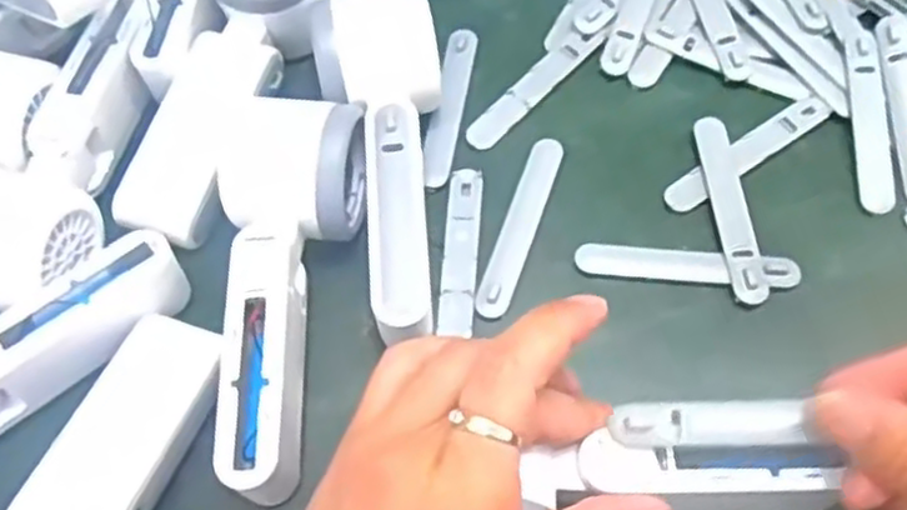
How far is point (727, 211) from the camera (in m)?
0.38
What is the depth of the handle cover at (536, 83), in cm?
42.6
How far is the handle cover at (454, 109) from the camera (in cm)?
42.2
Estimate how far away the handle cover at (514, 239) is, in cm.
39.2
